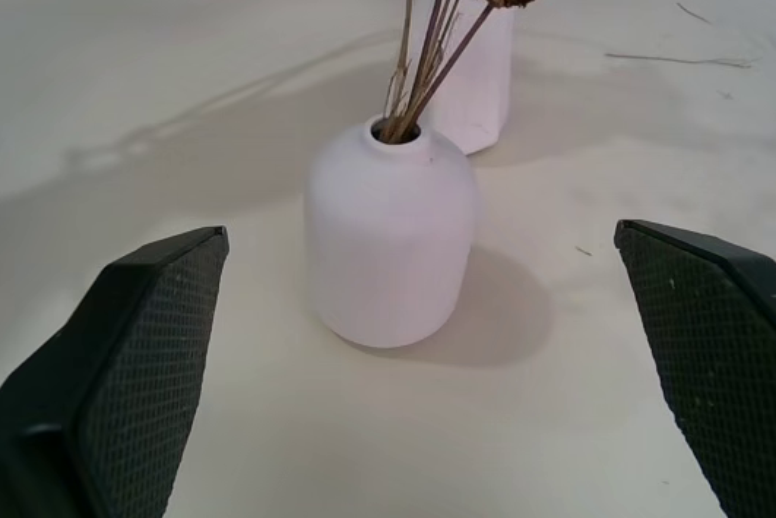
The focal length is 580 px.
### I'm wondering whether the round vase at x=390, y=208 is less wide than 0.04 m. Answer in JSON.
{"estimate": false}

